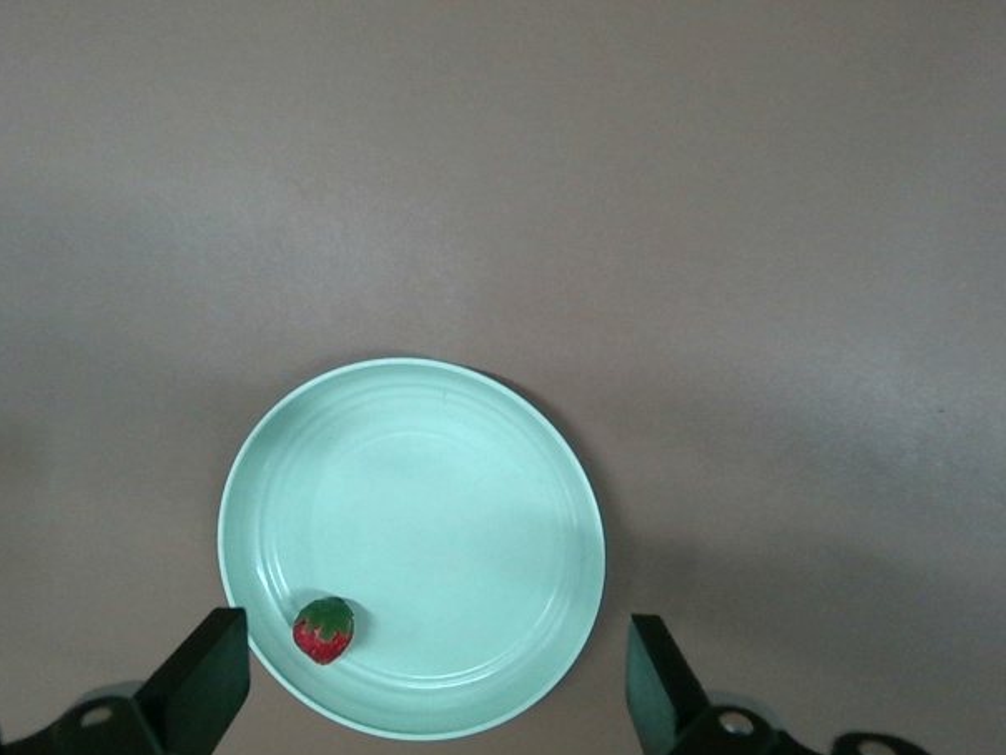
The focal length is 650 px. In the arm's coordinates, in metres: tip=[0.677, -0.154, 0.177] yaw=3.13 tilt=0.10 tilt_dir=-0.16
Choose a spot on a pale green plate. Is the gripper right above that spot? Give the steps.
Pale green plate: pixel (439, 499)
Going straight down, the gripper lands at: (492, 501)
Offset right in the picture ~ -0.028 m
Offset up in the picture ~ 0.000 m
Picture right, in the arm's axes = (cos(yaw), sin(yaw)) = (cos(3.13), sin(3.13)) = (-1.000, 0.012)
Picture up, in the arm's axes = (-sin(yaw), cos(yaw)) = (-0.012, -1.000)
Move = offset right * picture right + offset up * picture up = -0.028 * (-1.000, 0.012) + 0.000 * (-0.012, -1.000) = (0.028, 0.000) m
Target = tip + move = (0.677, -0.154) + (0.028, 0.000) = (0.705, -0.154) m
Length of the move = sqrt(0.028**2 + 0.000**2) = 0.028 m
Lined up (within 0.02 m)? 0.028 >= 0.02, so no
